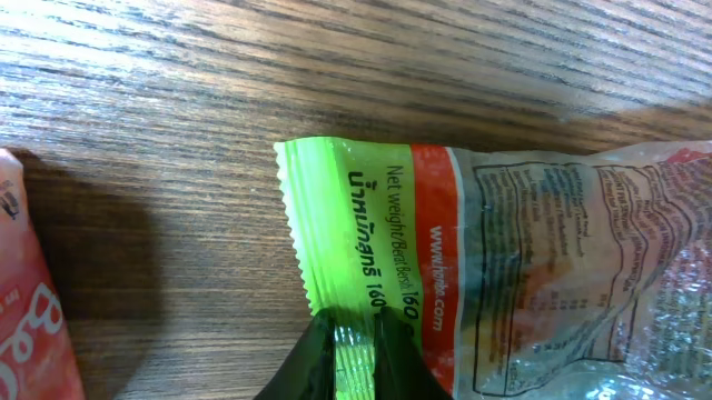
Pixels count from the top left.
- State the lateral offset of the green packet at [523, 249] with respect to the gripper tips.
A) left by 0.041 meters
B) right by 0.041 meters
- B
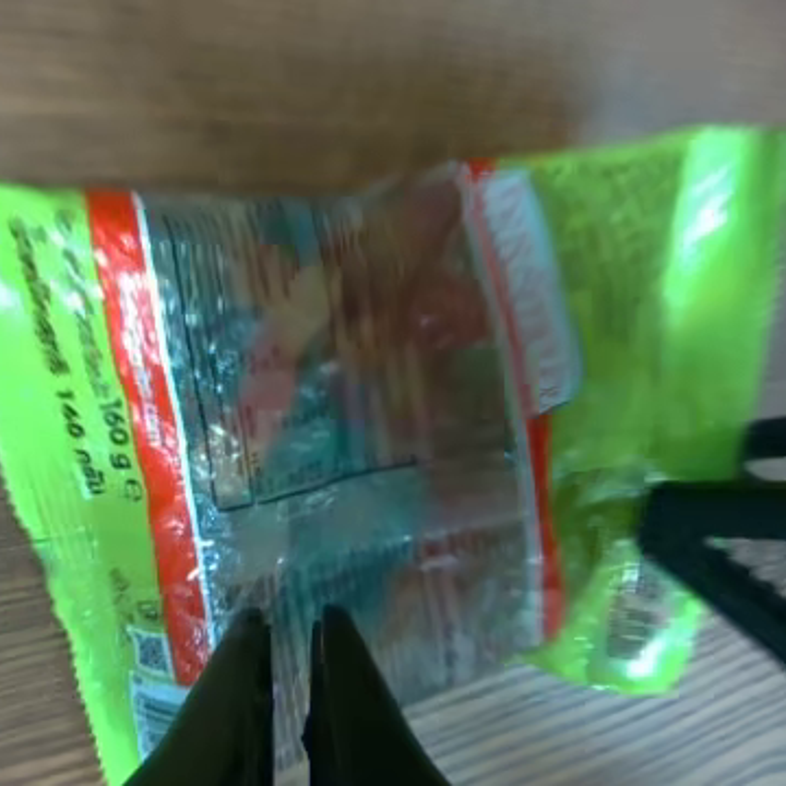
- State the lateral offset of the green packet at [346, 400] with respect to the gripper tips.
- right by 0.010 meters
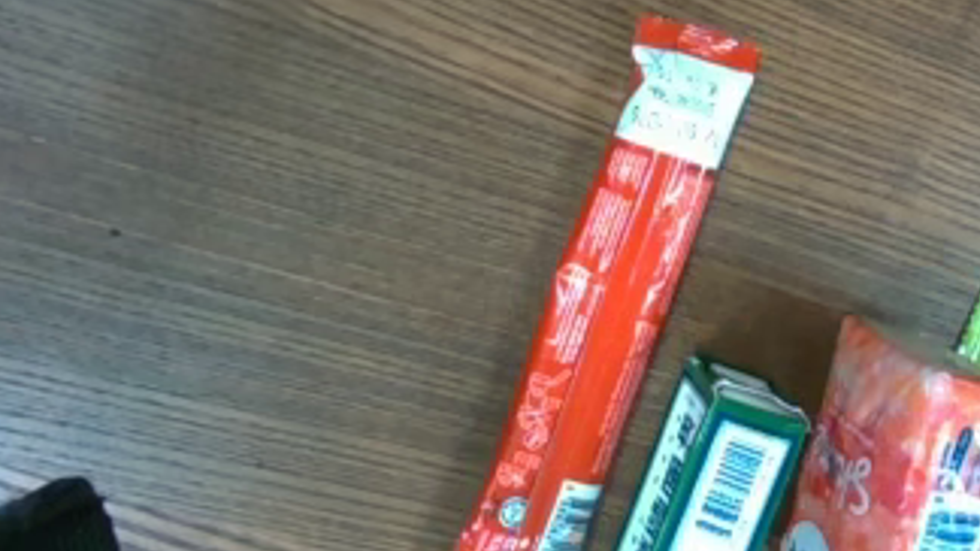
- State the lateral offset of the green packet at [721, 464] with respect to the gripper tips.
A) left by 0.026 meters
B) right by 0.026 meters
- B
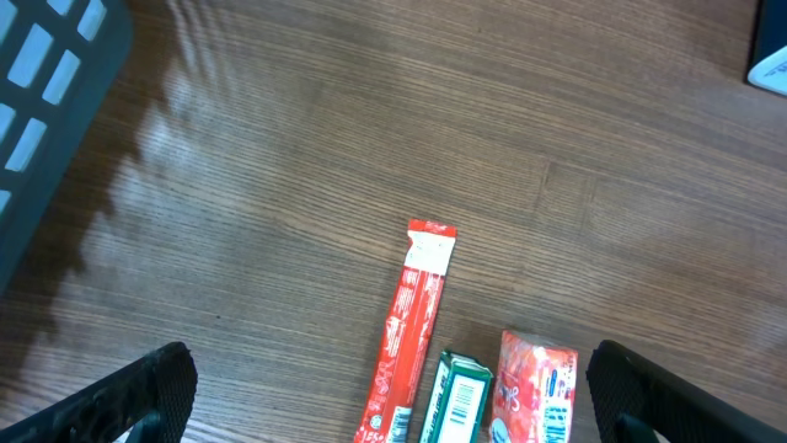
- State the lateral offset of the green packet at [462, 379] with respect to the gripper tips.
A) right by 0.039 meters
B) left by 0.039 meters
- A
